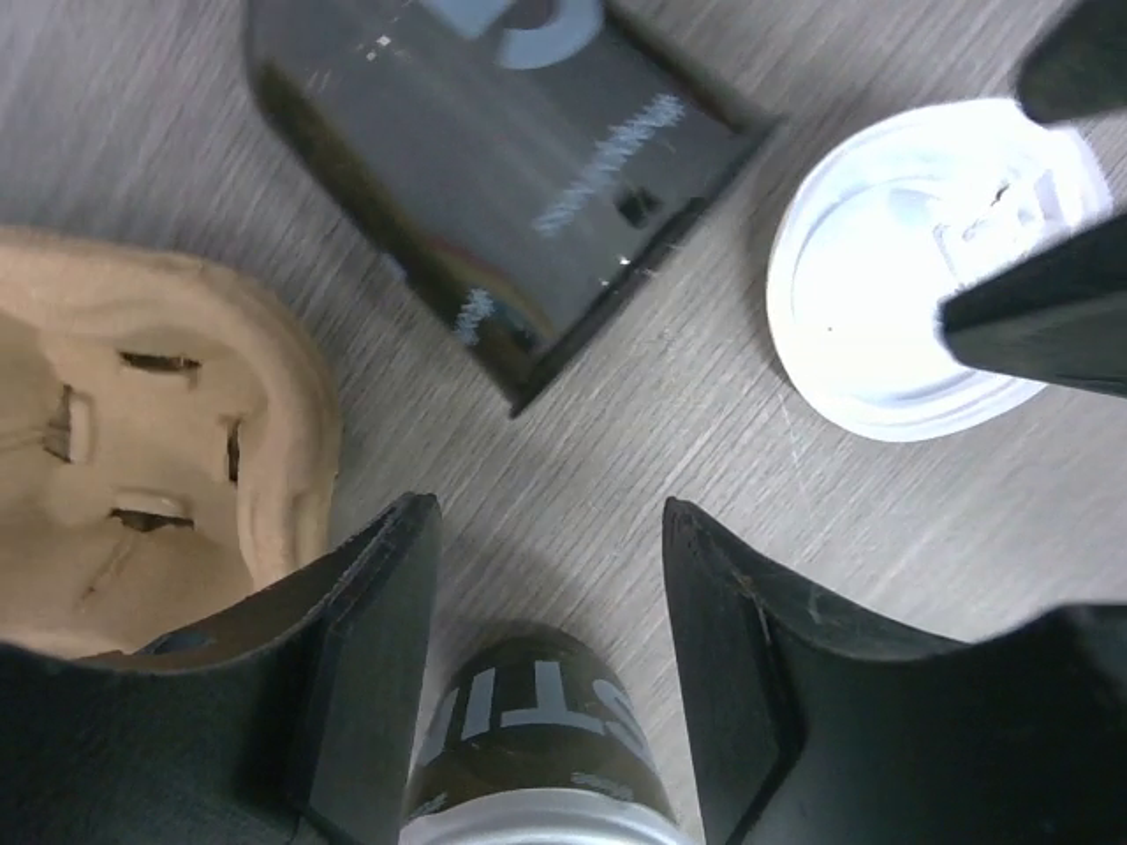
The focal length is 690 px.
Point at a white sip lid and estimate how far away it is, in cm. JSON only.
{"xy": [944, 194], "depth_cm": 19.5}
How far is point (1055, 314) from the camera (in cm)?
8.1
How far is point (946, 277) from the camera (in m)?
0.20
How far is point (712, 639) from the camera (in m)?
0.10
